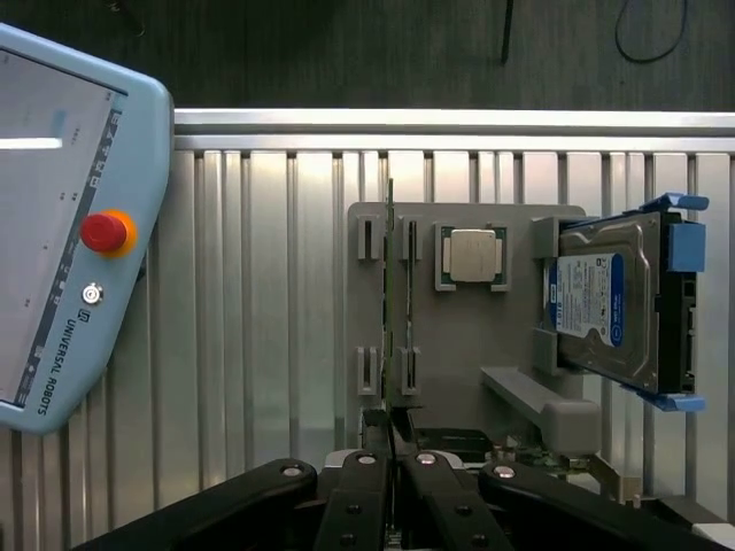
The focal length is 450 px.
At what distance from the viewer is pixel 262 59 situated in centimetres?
124.0

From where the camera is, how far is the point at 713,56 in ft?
4.28

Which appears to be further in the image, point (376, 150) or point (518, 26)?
point (518, 26)

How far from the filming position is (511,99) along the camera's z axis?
1.27 metres

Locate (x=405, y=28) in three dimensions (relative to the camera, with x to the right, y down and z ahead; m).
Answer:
(0.110, -0.709, 1.258)

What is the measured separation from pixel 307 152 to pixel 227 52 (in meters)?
1.04

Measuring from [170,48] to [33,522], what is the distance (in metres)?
1.22

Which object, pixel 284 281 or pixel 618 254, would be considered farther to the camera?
pixel 284 281

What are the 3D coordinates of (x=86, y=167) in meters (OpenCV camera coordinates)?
(-0.218, -0.089, 0.349)

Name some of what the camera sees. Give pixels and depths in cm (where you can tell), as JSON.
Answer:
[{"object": "holder", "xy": [494, 344], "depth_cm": 39.2}, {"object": "square silver processor", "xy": [472, 255], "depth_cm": 37.6}, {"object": "ram", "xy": [391, 287]}, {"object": "hard drive", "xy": [609, 304], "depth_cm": 28.9}, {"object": "teach pendant", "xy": [69, 230], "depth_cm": 35.1}]

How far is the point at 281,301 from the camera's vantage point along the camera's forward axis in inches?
15.45

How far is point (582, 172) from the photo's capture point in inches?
15.81

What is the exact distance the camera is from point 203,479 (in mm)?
392

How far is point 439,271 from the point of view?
0.38 meters

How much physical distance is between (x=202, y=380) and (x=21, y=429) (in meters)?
0.14

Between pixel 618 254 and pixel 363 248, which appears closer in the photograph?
pixel 618 254

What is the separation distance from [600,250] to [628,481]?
0.15m

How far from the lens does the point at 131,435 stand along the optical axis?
38.9 cm
